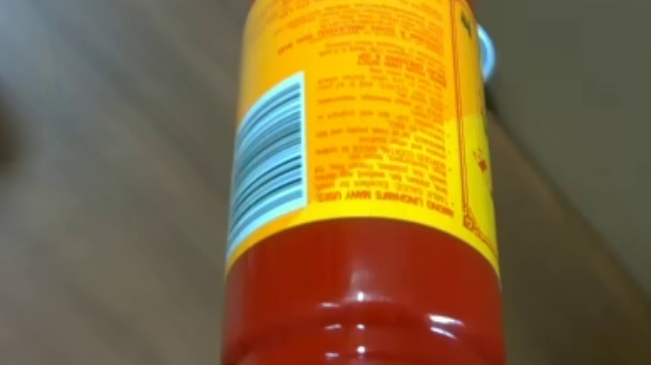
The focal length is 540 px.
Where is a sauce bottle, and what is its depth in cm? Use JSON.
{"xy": [365, 352], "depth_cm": 6.7}
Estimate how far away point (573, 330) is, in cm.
46.8
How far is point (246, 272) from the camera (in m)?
0.078
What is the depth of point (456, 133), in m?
0.087
